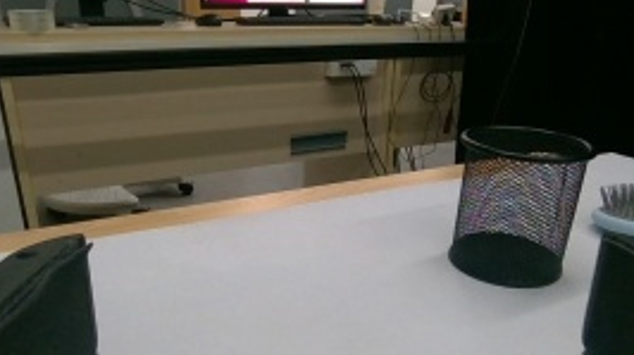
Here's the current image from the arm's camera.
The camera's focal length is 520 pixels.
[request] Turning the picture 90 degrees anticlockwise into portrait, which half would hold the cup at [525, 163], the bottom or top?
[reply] top
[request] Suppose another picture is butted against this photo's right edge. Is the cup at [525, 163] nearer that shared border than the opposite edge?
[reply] yes
